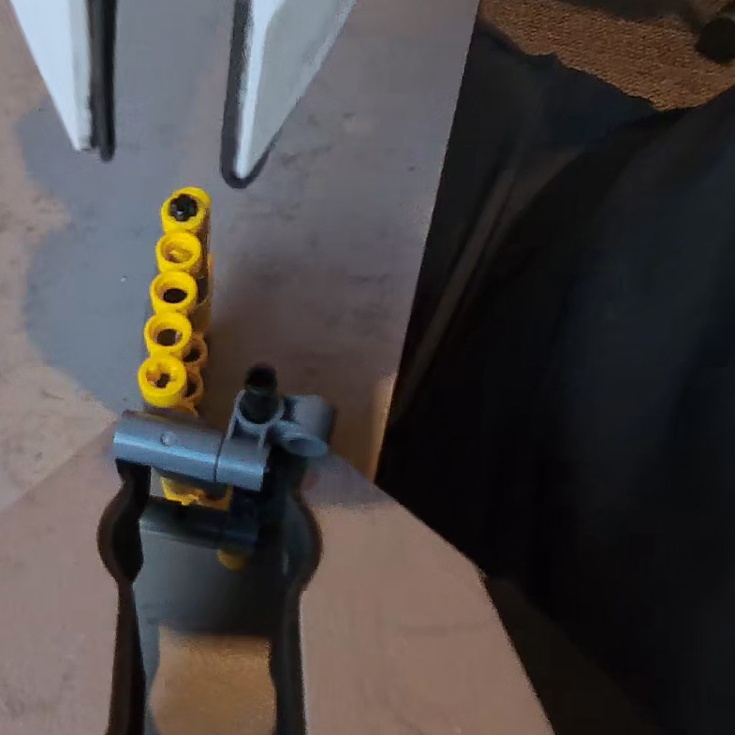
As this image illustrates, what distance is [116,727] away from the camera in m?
0.066

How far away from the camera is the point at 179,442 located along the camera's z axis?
0.109 metres

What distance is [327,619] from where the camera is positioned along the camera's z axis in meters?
0.085

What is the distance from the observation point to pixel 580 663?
0.084 m

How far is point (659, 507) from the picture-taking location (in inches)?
5.88

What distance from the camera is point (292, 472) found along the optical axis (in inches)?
4.66

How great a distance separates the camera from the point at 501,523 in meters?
0.175
